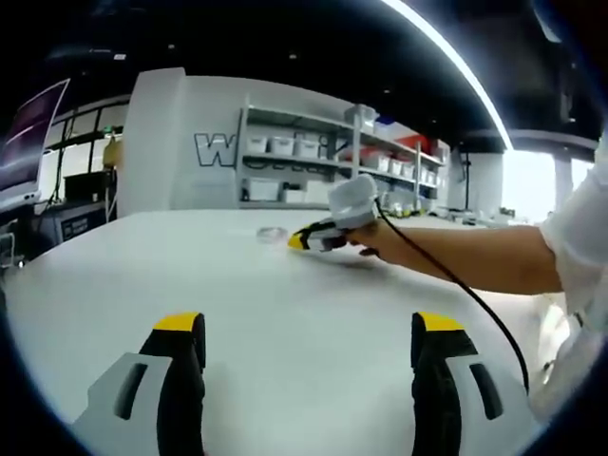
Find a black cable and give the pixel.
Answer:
(475, 297)

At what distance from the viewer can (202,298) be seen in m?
0.193

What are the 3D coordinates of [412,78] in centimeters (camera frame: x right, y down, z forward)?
(171.2, -245.5, 226.8)

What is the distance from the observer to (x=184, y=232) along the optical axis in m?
0.484

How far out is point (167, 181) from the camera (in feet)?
6.829

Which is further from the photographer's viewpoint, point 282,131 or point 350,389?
point 282,131

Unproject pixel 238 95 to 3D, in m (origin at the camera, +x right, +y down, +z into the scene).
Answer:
(-1.025, -1.957, 2.367)

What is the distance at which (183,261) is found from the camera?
0.286 meters

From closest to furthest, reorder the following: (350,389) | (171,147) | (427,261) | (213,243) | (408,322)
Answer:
(350,389) < (408,322) < (427,261) < (213,243) < (171,147)

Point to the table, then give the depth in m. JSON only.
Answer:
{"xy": [285, 285], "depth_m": 0.251}

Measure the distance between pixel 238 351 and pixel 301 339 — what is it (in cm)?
5.4

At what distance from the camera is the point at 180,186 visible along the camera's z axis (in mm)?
2259

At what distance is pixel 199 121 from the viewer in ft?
7.219

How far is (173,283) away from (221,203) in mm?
2618

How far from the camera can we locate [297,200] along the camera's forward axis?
105.15 inches

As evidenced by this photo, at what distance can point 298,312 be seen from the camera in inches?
7.63

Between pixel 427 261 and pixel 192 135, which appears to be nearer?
pixel 427 261

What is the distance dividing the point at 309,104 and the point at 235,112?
48.00 inches

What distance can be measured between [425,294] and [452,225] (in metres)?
1.099
